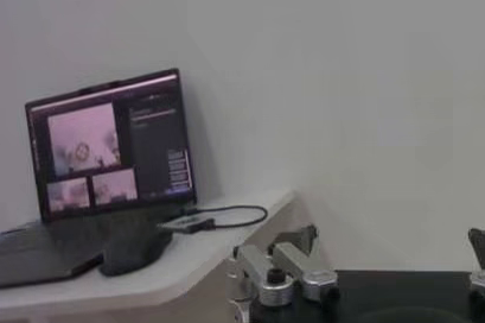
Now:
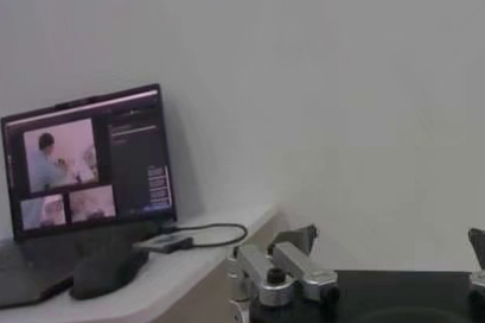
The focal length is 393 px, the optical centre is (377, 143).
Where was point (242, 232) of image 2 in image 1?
[262, 213]
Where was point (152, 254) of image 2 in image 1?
[175, 234]
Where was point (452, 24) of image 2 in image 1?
[470, 5]
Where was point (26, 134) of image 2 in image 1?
[50, 119]
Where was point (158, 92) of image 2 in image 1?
[177, 76]
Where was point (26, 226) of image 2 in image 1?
[53, 208]
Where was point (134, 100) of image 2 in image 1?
[154, 84]
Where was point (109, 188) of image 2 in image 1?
[131, 171]
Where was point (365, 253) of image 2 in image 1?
[382, 236]
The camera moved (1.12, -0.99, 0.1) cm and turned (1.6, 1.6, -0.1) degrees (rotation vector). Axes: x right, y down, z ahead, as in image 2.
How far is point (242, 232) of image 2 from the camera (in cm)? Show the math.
Same point in image 1: (262, 213)
Lens distortion: small
Corrected for the turn = (262, 213) rotated by (-1.6, -1.6, 0.1) degrees = (249, 225)
Shift in x = 249 - 242 = 7 px, too small to triangulate
Estimated depth ≈ 57.1 cm
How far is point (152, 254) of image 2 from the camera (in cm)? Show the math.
Same point in image 1: (175, 234)
Lens distortion: small
Corrected for the turn = (175, 234) rotated by (-1.6, -1.6, 0.1) degrees = (159, 247)
Shift in x = 159 - 152 = 7 px, too small to triangulate
Estimated depth ≈ 55.3 cm
